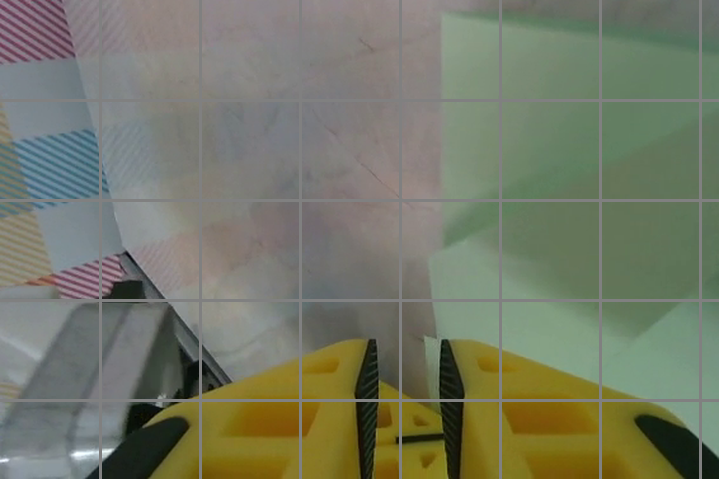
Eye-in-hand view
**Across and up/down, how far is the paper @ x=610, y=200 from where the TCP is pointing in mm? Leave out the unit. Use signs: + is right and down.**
[42, -22]

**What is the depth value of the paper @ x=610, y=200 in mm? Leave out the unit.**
103

